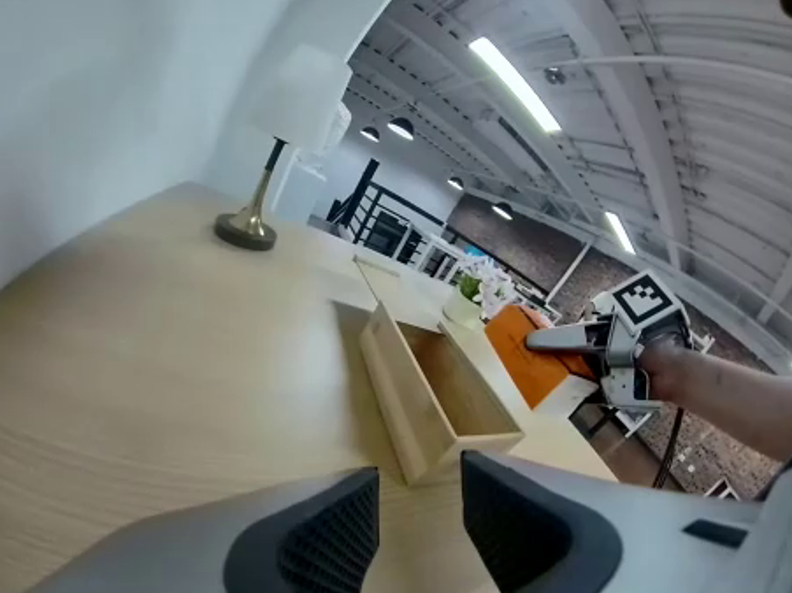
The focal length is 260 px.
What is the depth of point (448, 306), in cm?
75.1
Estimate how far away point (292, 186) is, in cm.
140.1
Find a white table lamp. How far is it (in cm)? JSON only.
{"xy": [295, 107], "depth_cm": 34.3}
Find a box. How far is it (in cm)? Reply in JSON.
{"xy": [552, 385], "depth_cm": 28.9}
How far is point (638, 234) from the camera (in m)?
3.56
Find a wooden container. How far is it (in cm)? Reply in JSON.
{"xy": [439, 409], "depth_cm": 22.8}
